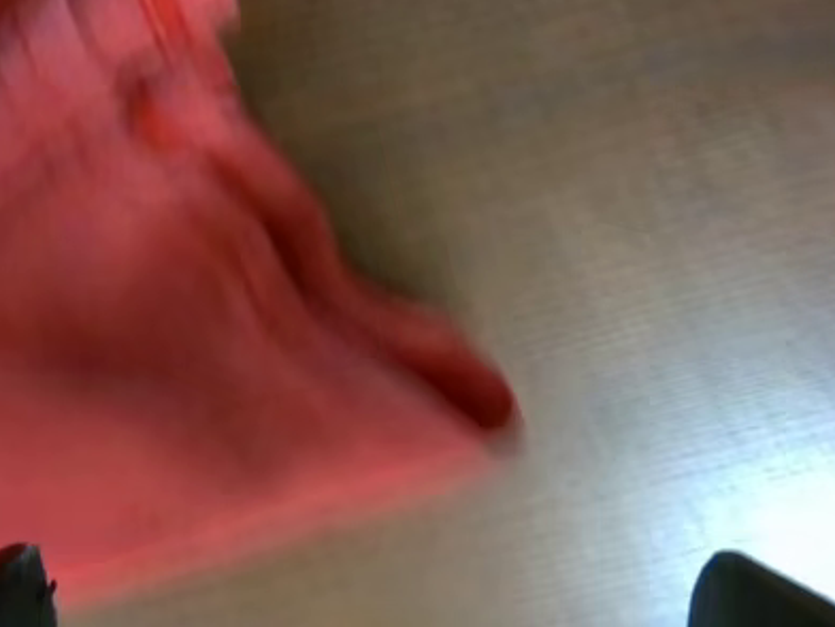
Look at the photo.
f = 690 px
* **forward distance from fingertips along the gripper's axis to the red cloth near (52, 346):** 2.3 in.
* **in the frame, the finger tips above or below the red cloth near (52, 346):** Below.
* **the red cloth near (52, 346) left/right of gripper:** Left.
